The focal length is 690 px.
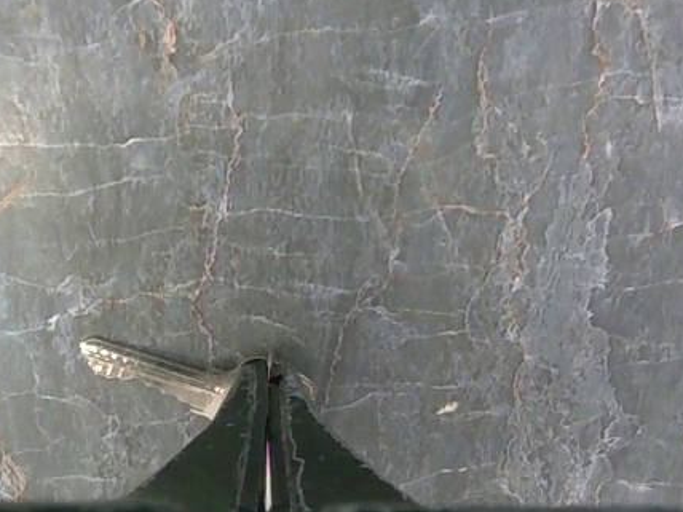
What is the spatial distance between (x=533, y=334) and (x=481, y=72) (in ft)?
0.21

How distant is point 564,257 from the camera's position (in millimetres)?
169

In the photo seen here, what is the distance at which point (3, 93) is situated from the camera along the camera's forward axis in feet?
0.41

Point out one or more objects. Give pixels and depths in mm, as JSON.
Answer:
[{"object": "small metal key", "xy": [152, 370], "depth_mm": 151}]

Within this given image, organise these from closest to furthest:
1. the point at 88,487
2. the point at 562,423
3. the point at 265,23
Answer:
the point at 265,23
the point at 88,487
the point at 562,423

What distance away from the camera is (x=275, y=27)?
13.5cm

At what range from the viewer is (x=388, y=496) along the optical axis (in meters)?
0.08

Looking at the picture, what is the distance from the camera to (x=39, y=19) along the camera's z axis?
12.3 centimetres

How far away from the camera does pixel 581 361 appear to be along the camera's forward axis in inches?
7.09

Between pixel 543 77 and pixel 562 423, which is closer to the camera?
pixel 543 77

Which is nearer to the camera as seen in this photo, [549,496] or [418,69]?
[418,69]

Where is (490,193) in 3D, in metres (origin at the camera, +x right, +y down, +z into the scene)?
(0.033, -0.013, 0.158)

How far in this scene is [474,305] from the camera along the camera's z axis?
167 mm

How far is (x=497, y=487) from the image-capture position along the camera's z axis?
0.616 ft

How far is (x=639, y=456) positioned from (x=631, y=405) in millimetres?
18

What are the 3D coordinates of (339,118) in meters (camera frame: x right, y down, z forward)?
(-0.001, -0.028, 0.144)

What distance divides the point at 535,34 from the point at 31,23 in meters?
0.10

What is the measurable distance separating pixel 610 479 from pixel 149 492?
158mm
